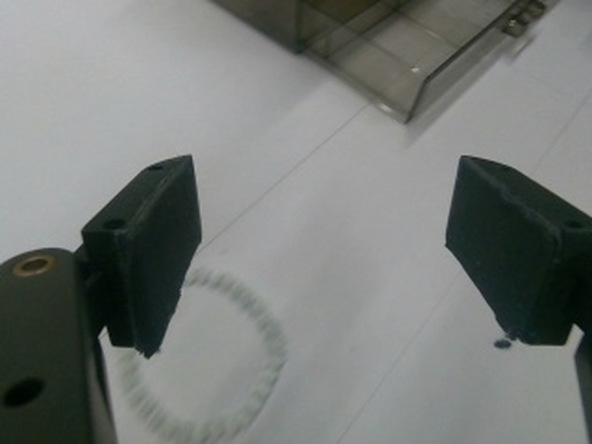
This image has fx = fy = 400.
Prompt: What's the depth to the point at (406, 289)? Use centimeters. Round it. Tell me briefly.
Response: 17 cm, roughly.

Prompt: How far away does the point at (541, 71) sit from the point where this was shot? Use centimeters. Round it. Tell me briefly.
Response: That's 25 cm.

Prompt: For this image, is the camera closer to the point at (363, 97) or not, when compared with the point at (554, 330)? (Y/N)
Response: N

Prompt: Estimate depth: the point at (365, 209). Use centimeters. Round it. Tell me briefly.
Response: About 19 cm from the camera.

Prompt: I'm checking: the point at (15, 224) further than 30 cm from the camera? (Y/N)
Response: N

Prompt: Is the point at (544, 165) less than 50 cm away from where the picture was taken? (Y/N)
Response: Y

